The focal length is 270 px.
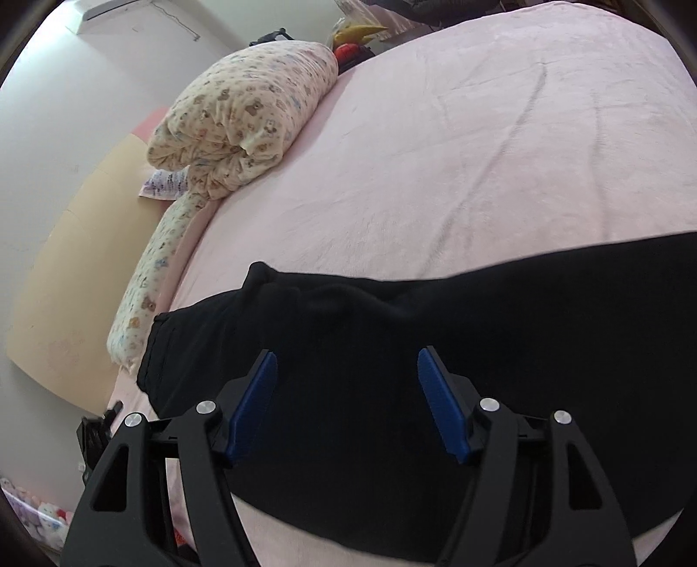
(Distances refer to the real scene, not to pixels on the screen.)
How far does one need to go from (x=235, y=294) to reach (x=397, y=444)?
0.281 metres

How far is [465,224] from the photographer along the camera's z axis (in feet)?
0.703

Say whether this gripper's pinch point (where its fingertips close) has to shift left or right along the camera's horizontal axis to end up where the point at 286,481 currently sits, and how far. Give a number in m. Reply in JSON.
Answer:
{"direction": "left", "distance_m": 0.051}

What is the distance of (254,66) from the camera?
1.717ft

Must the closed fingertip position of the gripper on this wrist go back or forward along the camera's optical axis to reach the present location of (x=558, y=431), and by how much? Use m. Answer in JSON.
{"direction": "back", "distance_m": 0.077}

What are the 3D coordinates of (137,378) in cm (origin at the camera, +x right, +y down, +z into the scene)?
(-41.7, 18.7, 38.6)

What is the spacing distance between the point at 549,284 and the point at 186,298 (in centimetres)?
65.5

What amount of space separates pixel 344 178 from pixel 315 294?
0.695 feet

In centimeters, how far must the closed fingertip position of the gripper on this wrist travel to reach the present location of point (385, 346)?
6.8

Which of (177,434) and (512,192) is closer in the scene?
(177,434)

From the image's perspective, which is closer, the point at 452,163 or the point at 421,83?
the point at 452,163

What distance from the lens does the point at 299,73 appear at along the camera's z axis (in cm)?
59.4

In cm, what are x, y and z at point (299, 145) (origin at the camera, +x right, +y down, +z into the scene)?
(-12.3, -34.4, 60.4)

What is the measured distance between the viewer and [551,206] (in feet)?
0.546

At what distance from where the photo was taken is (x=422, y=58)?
0.496 meters

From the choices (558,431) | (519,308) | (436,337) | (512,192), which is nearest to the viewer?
(558,431)

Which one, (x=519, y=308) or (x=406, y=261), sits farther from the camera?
(x=406, y=261)

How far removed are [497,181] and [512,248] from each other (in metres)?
0.081

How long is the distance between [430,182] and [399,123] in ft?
0.602

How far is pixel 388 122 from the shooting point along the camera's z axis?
0.396 metres

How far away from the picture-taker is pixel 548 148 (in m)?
0.188

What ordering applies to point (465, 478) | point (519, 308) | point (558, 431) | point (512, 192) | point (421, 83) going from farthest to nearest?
point (421, 83), point (512, 192), point (519, 308), point (465, 478), point (558, 431)

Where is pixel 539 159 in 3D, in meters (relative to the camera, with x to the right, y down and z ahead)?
(0.184, -0.120, 0.191)

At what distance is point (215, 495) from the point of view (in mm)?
41

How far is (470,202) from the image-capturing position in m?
0.222

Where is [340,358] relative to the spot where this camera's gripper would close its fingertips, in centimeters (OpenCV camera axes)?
(-0.8, 2.3, 8.0)

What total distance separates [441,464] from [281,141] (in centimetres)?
64.3
